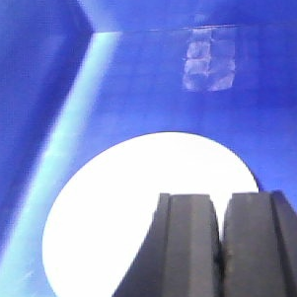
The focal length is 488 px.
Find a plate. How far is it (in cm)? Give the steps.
Location: (135, 203)
Opposite edges: (44, 269), (228, 150)
Size in the image = sqrt((228 - 44)^2 + (269 - 150)^2) = 219 px
Physical size: about 17.6 cm
Distance from the camera = focal length * physical size / size in the image = 488 * 17.6 / 219 = 39.2 cm
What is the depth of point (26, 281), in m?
0.41
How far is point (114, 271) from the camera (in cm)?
36.8
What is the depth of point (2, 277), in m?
0.41
